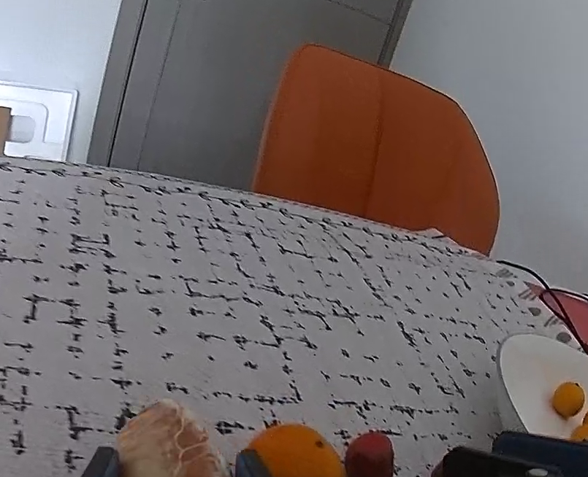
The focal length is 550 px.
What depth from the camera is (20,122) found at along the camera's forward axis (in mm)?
1467

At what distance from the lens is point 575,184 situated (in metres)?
1.092

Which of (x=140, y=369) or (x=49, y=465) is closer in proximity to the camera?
(x=49, y=465)

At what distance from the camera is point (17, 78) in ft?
4.720

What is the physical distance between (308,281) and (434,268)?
0.170 metres

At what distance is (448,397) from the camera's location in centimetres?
32.1

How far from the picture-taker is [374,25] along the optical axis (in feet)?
5.723

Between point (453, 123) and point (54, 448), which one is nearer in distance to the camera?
point (54, 448)

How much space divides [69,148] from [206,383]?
1517 millimetres

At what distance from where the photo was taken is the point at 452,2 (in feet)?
5.040

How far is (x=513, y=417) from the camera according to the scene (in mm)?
263

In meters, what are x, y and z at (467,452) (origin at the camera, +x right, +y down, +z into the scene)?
(0.074, 0.083, 0.202)

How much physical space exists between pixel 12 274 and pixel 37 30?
1424 millimetres

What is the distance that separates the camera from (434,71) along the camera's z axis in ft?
5.228

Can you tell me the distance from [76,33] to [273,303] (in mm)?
1426

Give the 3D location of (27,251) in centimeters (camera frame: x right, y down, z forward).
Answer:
(-15.7, 0.5, 29.6)

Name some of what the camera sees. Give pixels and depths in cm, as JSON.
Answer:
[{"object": "red lychee", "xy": [369, 459], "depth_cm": 22.3}]

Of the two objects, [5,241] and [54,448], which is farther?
[5,241]
